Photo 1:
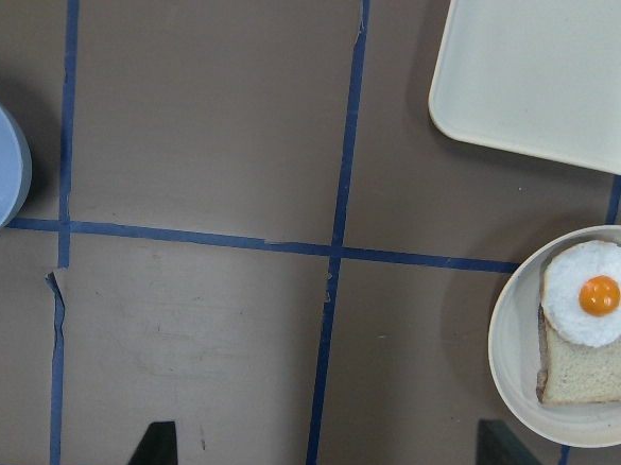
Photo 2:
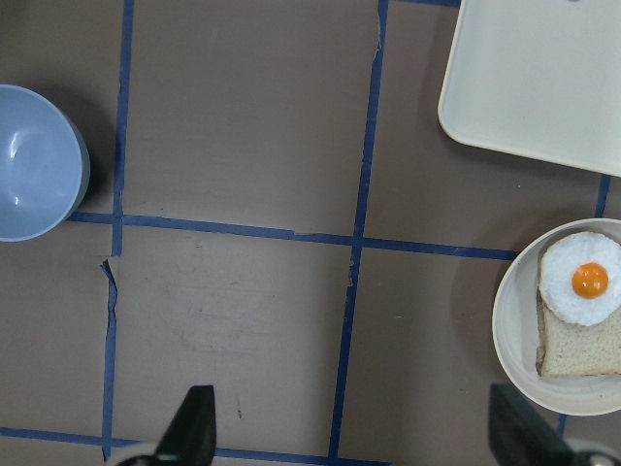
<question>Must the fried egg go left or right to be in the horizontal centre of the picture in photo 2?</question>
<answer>left</answer>
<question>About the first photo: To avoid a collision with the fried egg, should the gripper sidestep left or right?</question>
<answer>left</answer>
